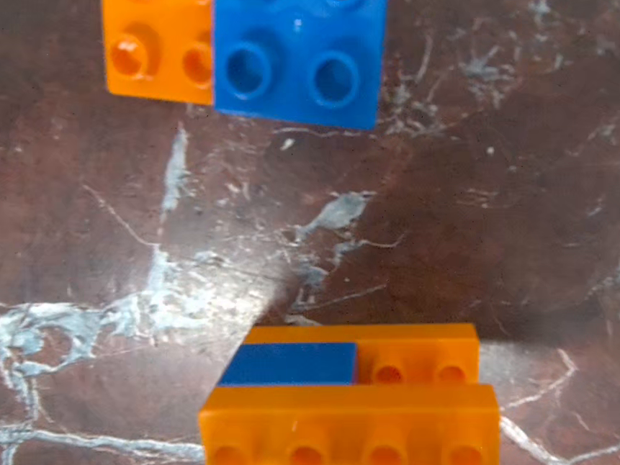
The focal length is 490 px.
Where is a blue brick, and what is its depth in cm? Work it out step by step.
Position in the image: (300, 0)
Opposite edges: (214, 16), (385, 31)
Size in the image = sqrt((385 - 214)^2 + (31 - 16)^2) = 172 px
Actual size: about 3.2 cm
Depth = focal length * actual size / size in the image = 490 * 3.2 / 172 = 9.1 cm
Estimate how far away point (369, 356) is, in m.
0.129
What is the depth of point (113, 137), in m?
0.126
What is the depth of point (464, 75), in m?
0.118
